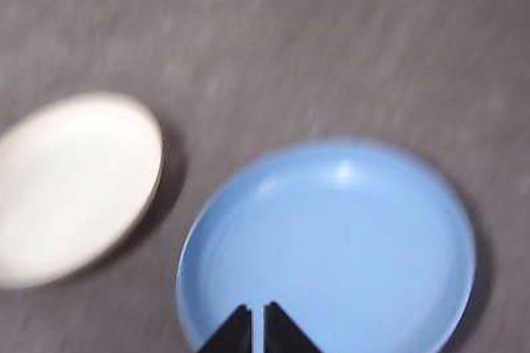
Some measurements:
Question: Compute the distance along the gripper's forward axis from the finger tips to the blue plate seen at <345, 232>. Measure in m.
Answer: Roughly 0.281 m.

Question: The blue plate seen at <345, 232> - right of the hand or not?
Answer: Yep

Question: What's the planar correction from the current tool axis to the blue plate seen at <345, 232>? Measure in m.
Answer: Right 0.065 m, down 0.117 m.

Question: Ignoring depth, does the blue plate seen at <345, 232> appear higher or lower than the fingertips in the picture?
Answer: Higher.

